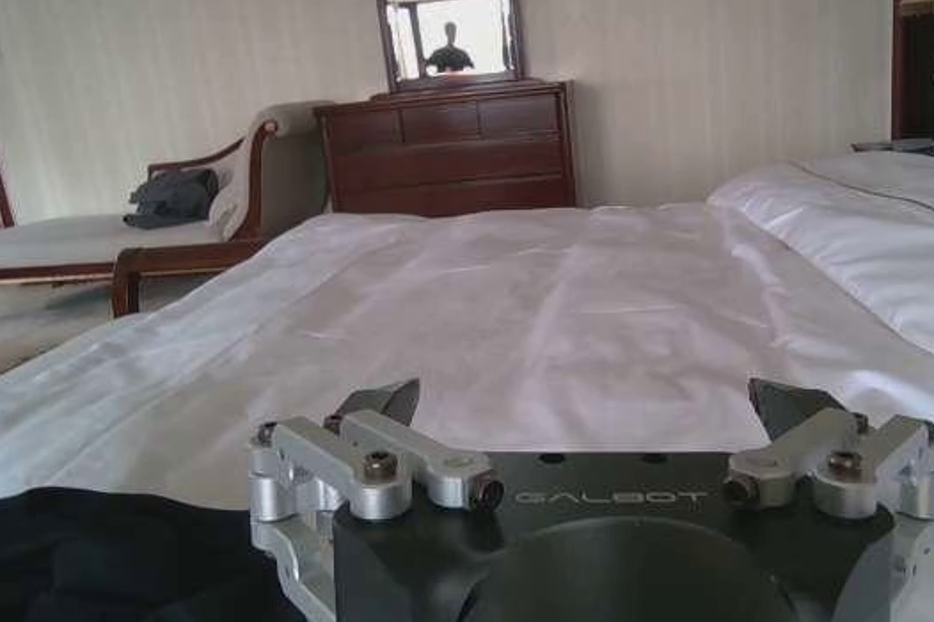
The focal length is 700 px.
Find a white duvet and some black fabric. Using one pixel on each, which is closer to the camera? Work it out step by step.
White duvet: at (910, 285), depth ≈ 77.0 cm
Black fabric: at (176, 196), depth ≈ 325.6 cm
Depths: 77.0 < 325.6
Closer: white duvet
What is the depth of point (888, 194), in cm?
109.5
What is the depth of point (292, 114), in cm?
302.4
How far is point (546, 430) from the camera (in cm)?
63.2
